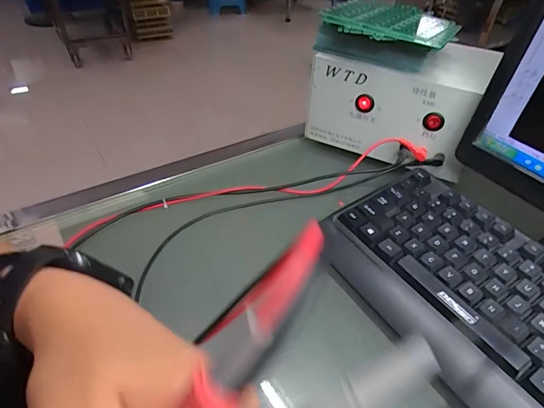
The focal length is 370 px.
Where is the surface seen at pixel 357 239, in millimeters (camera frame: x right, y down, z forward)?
(80, 33, 346)

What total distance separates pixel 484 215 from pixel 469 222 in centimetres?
2.0

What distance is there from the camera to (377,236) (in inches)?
13.57

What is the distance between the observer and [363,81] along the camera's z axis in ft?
1.42

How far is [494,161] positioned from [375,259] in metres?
0.17

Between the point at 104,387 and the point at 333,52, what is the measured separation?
40.5 cm

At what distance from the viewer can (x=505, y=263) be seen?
0.31 m

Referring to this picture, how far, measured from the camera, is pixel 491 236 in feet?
1.10

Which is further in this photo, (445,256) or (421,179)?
(421,179)

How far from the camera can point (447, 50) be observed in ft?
1.45

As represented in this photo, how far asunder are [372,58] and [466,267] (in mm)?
242

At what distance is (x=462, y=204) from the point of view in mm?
366

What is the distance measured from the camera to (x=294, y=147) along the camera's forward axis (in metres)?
0.52

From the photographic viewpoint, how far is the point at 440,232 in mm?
344

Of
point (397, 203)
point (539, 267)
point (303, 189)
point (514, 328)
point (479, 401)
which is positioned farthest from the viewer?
point (303, 189)

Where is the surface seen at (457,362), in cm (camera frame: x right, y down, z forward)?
(13.1, 11.2, 26.2)

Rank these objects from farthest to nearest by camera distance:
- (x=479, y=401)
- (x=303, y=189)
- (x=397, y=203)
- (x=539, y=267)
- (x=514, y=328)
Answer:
1. (x=303, y=189)
2. (x=397, y=203)
3. (x=539, y=267)
4. (x=514, y=328)
5. (x=479, y=401)

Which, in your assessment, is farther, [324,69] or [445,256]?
[324,69]

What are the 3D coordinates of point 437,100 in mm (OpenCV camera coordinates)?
(181, -113, 406)

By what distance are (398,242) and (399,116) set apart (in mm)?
170

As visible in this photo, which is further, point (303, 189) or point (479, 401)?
point (303, 189)

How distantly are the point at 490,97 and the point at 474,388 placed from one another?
0.864 ft

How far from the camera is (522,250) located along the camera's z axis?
325 millimetres
